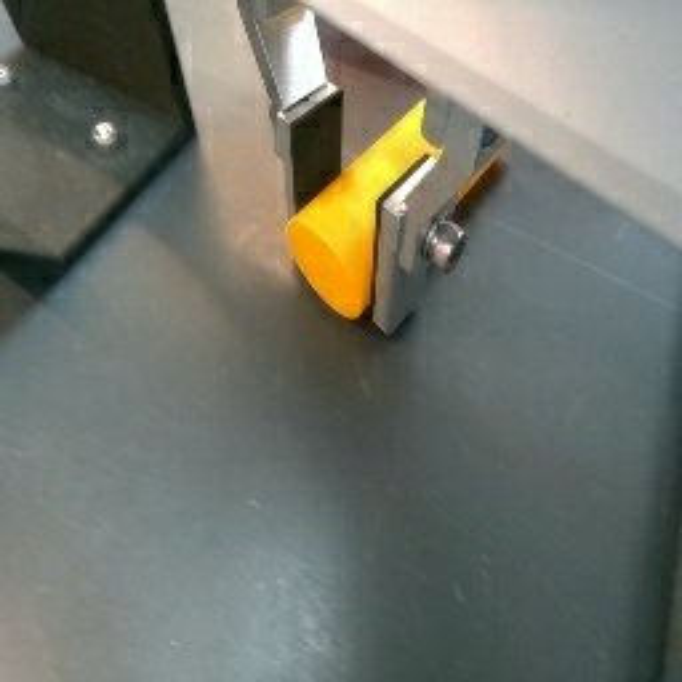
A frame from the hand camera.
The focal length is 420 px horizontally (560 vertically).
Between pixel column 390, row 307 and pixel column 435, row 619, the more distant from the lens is pixel column 390, row 307.
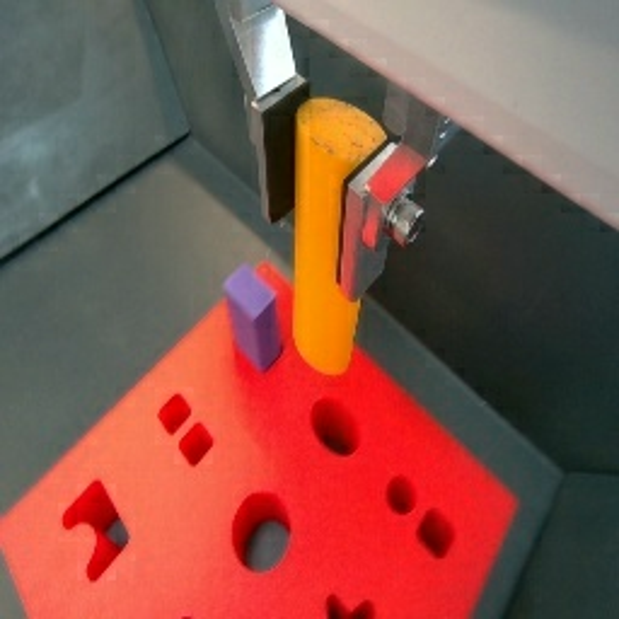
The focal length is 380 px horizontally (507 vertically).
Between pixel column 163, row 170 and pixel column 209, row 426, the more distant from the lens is pixel column 163, row 170.
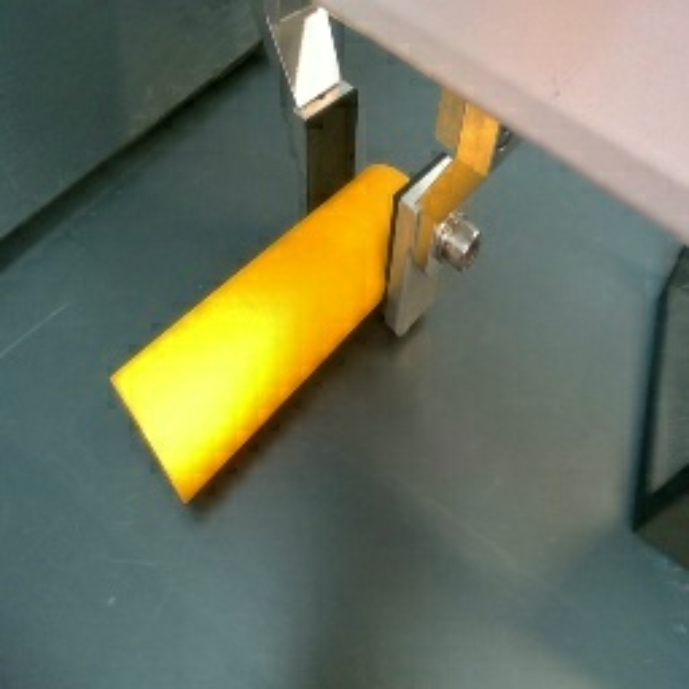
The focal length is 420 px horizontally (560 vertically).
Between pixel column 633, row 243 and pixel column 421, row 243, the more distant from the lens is pixel column 633, row 243.
